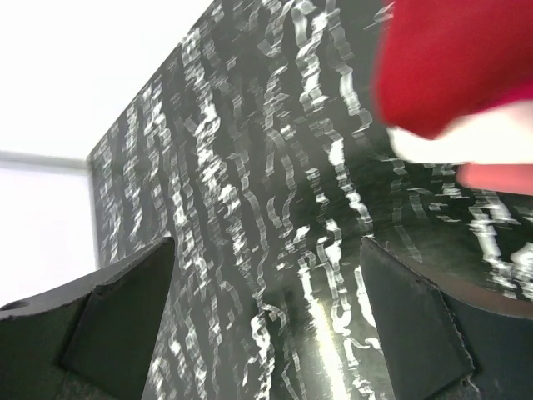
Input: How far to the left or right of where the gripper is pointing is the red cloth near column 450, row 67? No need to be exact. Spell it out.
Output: right by three inches
